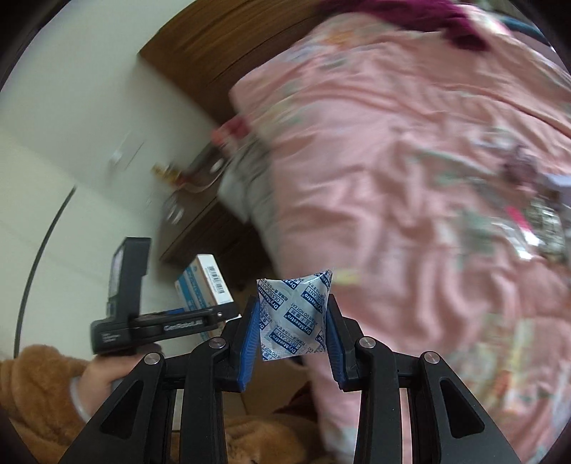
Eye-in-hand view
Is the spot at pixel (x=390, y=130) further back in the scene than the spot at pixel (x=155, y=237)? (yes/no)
no
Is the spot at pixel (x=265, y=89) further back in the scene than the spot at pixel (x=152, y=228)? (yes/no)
no
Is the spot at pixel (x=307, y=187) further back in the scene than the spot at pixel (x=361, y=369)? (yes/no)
yes
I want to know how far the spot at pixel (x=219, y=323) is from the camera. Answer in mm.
Its depth is about 221 mm.
